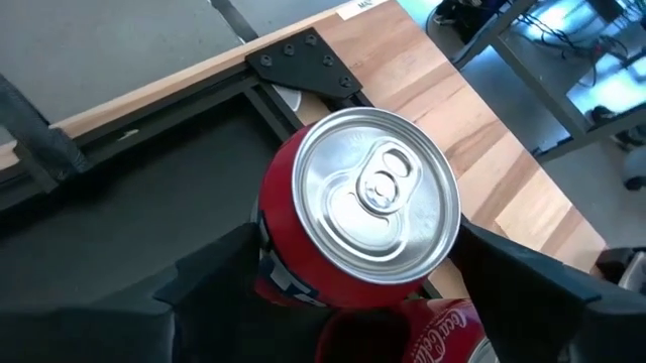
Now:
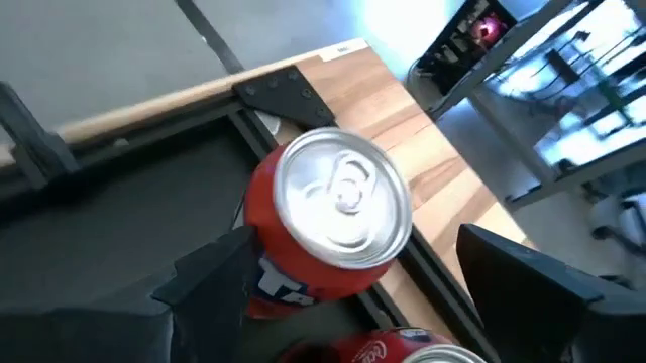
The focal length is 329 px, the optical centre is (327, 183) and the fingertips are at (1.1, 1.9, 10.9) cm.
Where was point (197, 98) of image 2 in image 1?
[208, 74]
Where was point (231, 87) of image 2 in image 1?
[244, 59]
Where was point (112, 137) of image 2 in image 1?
[122, 127]
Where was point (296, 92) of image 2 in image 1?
[316, 60]
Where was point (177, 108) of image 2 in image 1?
[188, 87]
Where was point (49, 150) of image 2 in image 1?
[55, 151]
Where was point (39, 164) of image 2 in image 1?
[46, 166]
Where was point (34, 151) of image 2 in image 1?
[39, 153]
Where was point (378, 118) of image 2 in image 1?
[407, 82]
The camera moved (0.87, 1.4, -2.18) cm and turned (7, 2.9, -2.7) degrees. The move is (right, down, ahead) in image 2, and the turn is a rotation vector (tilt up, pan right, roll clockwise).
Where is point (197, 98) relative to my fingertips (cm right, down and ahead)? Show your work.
Match in image 1: (208, 74)
Lens distortion: small
Without the rotation = (208, 74) rotated by (-7, -2.9, 2.7) degrees = (197, 110)
Parallax in y = 110 - 98 = 12 px
Pixels from centre = 110 - 183 = -73 px
Depth = (focal length * move down - pixels from centre * move ahead) / parallax = (329 * 1.4 - (-73) * (-2.18)) / 12 = (460.6 - 159.14) / 12 = 301.46 / 12 = 25.1 cm
Right of the camera = (x - centre x) * depth / focal length = (197 - 327) * 25.1 / 329 = -9.9 cm
Down from the camera = (y - centre y) * depth / focal length = (98 - 183) * 25.1 / 329 = -6.5 cm
From the fingertips = (right, down, depth) - fingertips = (-9.9, -6.5, 25.1) - (1.1, 1.9, 10.9) = (-11.0, -8.4, 14.2) cm
Between the fingers? no
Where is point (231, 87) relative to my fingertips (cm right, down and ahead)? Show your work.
Match in image 1: (244, 59)
Lens distortion: small
Without the rotation = (244, 59) rotated by (-7, -2.9, 2.7) degrees = (234, 98)
Parallax in y = 98 - 87 = 11 px
Pixels from centre = 98 - 183 = -85 px
Depth = (focal length * move down - pixels from centre * move ahead) / parallax = (329 * 1.4 - (-85) * (-2.18)) / 11 = (460.6 - 185.3) / 11 = 275.3 / 11 = 25.0 cm
Right of the camera = (x - centre x) * depth / focal length = (231 - 327) * 25.0 / 329 = -7.3 cm
Down from the camera = (y - centre y) * depth / focal length = (87 - 183) * 25.0 / 329 = -7.3 cm
From the fingertips = (right, down, depth) - fingertips = (-7.3, -7.3, 25.0) - (1.1, 1.9, 10.9) = (-8.4, -9.2, 14.1) cm
Between the fingers? no
